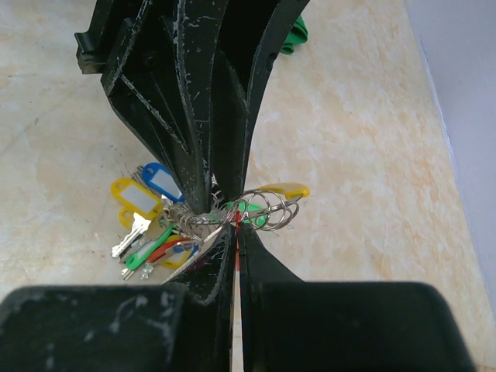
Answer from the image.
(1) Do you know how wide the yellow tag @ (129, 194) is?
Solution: 23mm
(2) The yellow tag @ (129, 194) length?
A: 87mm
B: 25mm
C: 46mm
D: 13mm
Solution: C
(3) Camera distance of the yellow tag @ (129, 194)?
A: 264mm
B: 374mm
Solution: A
